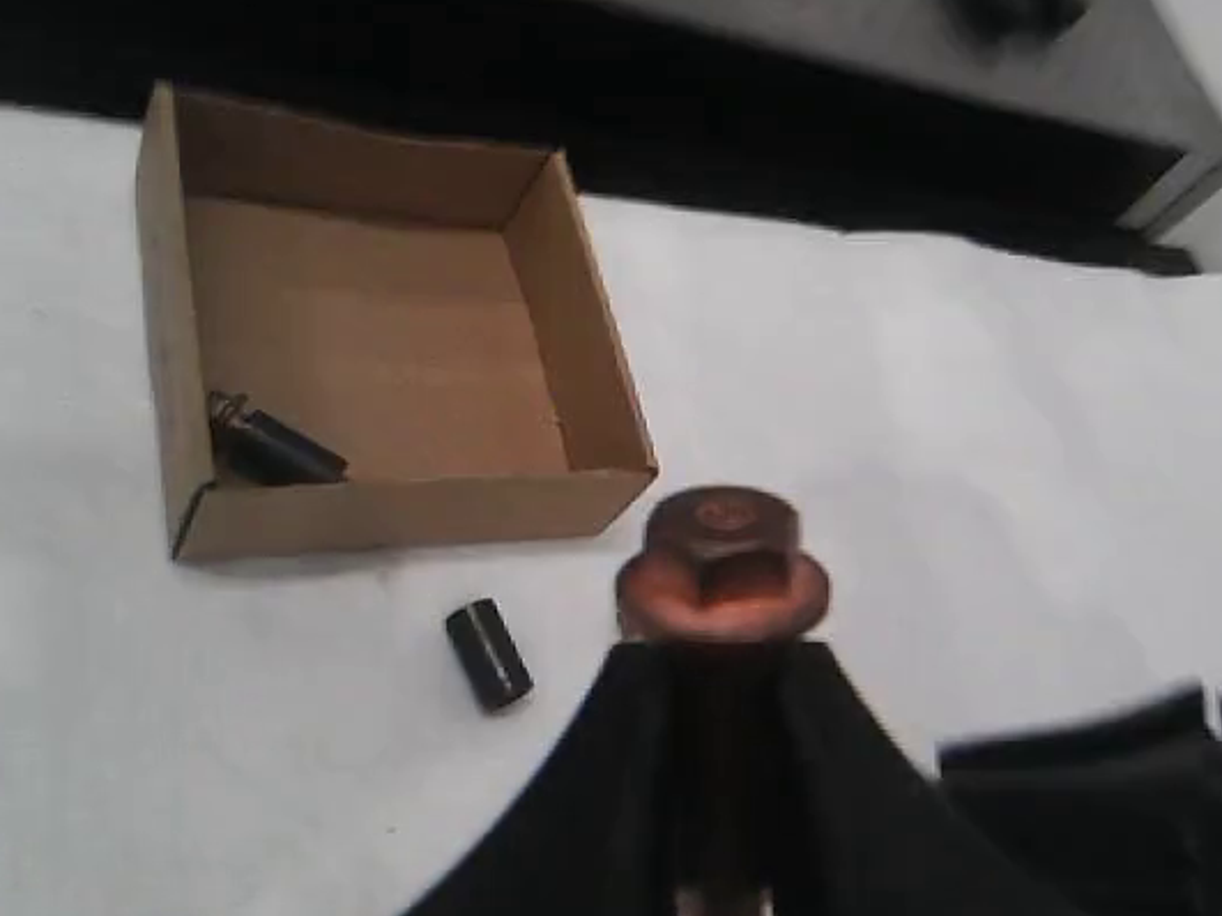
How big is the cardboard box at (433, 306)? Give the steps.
True span ≈ 15.5 cm
Opposite edges: (149, 325), (603, 296)
Span in the image = √((603 - 149)² + (325 - 296)²) = 455 px
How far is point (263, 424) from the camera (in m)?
0.374
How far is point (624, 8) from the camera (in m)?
0.526
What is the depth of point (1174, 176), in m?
0.815
